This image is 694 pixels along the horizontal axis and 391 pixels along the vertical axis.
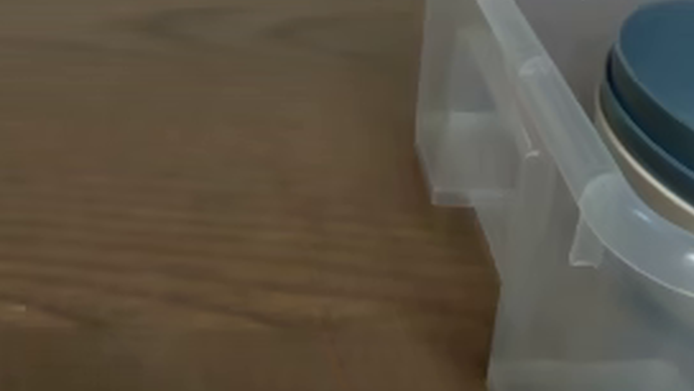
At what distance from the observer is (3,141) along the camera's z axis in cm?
40.1

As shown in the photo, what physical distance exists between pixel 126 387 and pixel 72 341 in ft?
0.100

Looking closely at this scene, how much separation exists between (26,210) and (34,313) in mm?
63

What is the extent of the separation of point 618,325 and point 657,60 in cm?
18.8

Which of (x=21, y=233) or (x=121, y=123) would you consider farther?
(x=121, y=123)

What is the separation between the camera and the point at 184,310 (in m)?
0.331

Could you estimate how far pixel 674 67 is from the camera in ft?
1.242

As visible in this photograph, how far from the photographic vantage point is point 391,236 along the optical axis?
1.256ft

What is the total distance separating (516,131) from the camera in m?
0.265

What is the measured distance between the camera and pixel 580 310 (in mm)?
236

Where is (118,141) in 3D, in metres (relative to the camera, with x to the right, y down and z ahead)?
(-0.115, -0.027, 0.412)

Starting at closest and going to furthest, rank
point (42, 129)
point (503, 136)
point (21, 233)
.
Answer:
point (503, 136) < point (21, 233) < point (42, 129)

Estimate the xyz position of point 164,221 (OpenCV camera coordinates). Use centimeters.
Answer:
(-8.2, 1.1, 37.2)

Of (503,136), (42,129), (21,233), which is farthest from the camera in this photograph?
(42,129)

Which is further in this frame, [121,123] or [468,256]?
[121,123]

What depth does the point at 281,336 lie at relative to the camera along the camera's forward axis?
0.328 metres

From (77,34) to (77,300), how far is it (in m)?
0.225

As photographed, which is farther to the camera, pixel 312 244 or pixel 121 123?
pixel 121 123

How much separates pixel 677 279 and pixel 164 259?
225 mm

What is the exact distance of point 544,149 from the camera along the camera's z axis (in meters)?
0.235

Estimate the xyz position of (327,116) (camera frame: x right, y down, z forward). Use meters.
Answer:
(-0.011, -0.044, 0.455)

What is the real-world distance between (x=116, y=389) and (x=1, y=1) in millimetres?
325

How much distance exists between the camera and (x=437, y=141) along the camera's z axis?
0.404 metres
